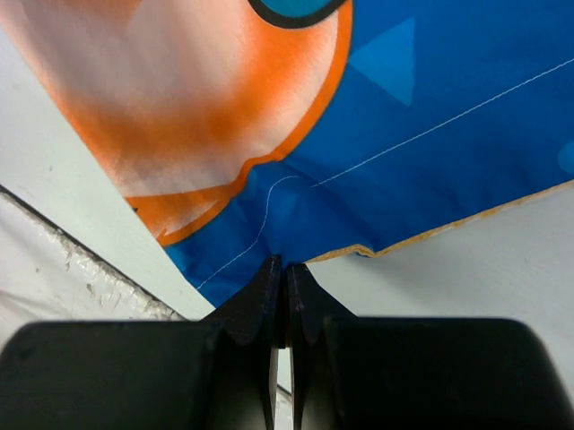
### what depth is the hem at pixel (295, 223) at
16.5 cm

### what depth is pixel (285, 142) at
17.7 cm

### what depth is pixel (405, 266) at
18.1 cm

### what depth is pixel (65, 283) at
27.5 cm

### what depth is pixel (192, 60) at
17.7 cm

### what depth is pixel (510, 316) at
17.2 cm

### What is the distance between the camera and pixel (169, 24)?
17.4 cm

